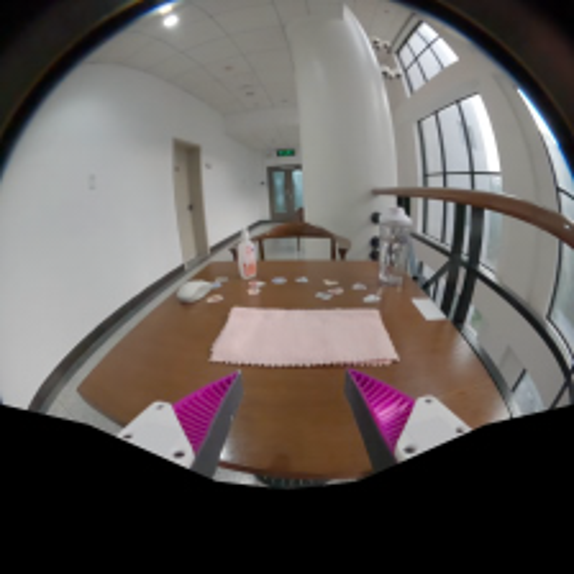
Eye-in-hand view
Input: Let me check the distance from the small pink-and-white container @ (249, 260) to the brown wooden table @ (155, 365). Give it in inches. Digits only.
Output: 15.8
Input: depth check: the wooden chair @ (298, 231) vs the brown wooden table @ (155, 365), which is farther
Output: wooden chair
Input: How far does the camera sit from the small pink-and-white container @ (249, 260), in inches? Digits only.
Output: 25.0
